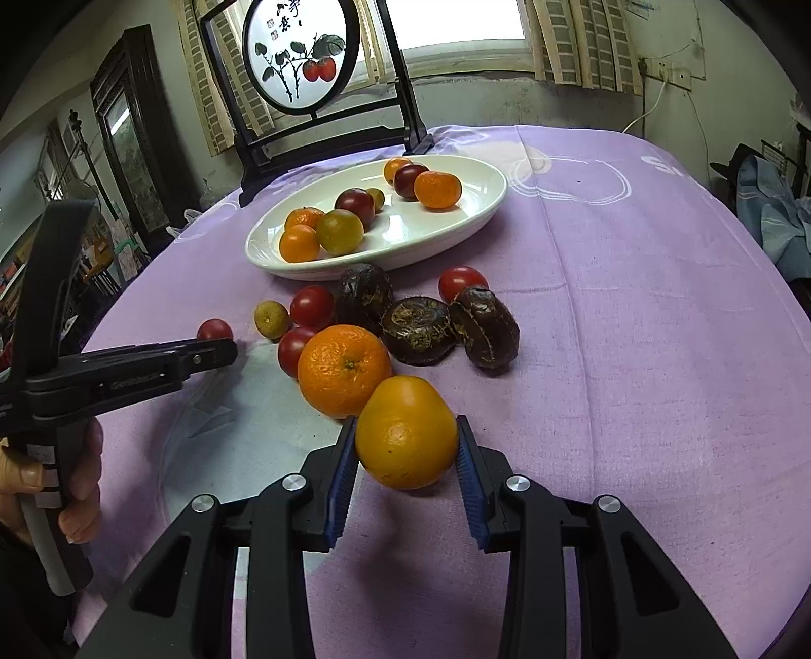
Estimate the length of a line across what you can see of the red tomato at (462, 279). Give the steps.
Actual size ~ 2.6 cm
Opposite edges: (439, 289), (480, 273)
Size in pixels = sqrt((480 - 439)**2 + (289 - 273)**2) = 44 px
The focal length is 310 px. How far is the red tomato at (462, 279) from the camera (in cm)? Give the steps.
Distance from the camera = focal length * actual size / size in pixels = 310 * 2.6 / 44 = 18.3 cm
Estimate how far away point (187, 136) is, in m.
1.03
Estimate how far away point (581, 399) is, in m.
0.13
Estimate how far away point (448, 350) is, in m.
0.17
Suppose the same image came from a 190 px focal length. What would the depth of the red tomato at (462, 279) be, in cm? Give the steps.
Distance from the camera = focal length * actual size / size in pixels = 190 * 2.6 / 44 = 11.2 cm
